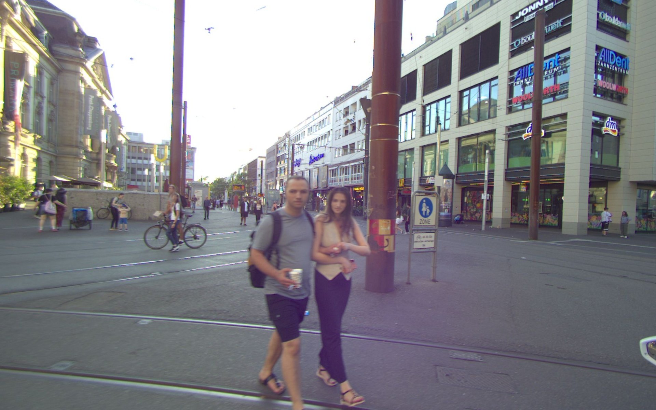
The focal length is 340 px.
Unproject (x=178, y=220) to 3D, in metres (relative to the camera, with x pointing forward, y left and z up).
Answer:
(9.73, 4.39, -0.36)

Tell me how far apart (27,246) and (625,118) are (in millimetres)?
33809

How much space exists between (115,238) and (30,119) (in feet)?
123

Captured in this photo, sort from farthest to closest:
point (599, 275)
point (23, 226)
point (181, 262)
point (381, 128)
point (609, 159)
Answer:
point (609, 159) → point (23, 226) → point (599, 275) → point (181, 262) → point (381, 128)

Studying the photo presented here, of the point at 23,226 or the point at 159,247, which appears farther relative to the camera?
the point at 23,226

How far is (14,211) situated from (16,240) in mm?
10024

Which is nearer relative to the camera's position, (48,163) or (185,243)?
(185,243)

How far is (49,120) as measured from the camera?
42.2 metres

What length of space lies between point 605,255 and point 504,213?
53.2 feet

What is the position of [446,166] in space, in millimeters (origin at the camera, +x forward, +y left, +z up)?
(29519, -10176, 3483)

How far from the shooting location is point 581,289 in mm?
6651

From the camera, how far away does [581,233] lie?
21.6m

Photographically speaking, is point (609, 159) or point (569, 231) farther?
point (609, 159)

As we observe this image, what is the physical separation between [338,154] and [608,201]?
39522 mm

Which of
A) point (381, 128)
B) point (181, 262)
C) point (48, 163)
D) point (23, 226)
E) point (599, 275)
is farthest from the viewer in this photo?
point (48, 163)

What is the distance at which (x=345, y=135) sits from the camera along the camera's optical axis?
56.2 m

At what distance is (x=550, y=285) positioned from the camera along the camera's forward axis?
22.6 ft

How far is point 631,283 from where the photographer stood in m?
7.54

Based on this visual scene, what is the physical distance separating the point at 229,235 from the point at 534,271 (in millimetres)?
10276

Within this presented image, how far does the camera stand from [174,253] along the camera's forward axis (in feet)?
29.2

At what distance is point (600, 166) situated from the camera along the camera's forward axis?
23.6 meters

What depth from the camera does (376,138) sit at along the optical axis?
566 centimetres

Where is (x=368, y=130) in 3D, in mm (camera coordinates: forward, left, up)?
(5750, -645, 1272)
